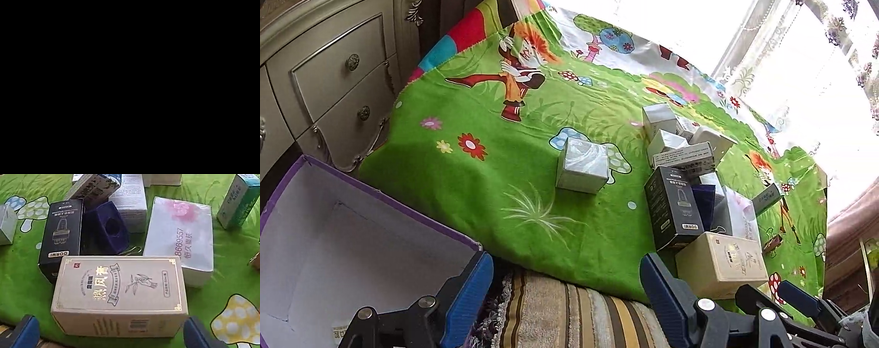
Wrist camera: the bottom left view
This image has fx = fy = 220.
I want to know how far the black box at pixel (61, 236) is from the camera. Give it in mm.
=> 201 millimetres
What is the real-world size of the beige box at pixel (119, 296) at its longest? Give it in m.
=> 0.096 metres
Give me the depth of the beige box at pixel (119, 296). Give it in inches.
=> 5.8 inches
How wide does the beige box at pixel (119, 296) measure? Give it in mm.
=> 66 millimetres
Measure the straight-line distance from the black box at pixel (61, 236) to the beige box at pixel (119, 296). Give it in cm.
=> 8.8 centimetres
